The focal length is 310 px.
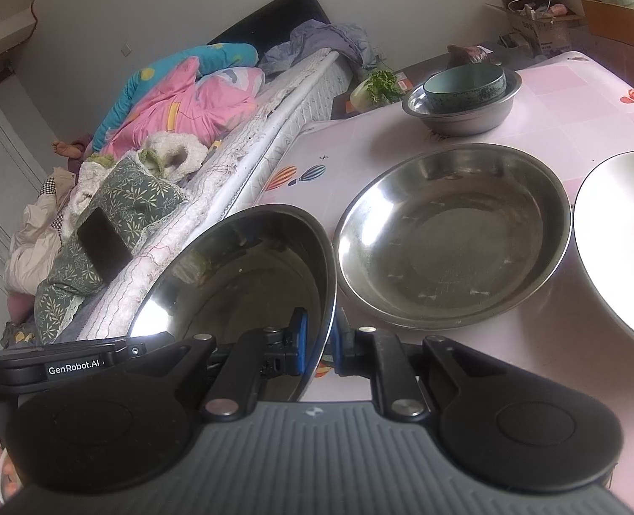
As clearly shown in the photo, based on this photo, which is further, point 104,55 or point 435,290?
point 104,55

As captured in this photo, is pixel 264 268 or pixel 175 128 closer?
pixel 264 268

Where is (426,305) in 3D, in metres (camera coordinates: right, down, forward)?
(0.081, 0.036, 0.225)

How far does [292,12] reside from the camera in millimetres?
1438

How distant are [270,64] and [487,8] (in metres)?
1.295

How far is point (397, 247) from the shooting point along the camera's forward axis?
277 mm

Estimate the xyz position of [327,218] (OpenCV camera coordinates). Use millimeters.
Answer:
(12, -45, 370)

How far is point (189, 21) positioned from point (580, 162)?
2312 millimetres

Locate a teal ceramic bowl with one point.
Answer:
(464, 83)

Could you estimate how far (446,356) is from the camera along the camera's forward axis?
77 millimetres

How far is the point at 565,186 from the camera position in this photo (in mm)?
218

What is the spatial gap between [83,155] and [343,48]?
5.256 feet

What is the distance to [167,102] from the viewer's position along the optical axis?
2.535ft

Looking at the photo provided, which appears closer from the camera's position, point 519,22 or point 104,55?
point 519,22

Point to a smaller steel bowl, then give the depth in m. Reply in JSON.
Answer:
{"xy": [464, 105], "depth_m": 0.314}

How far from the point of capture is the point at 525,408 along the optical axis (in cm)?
4.9

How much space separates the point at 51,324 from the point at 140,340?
0.519 metres

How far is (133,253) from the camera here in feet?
1.686

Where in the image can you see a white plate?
[614,237]

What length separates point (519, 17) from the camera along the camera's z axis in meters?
1.000
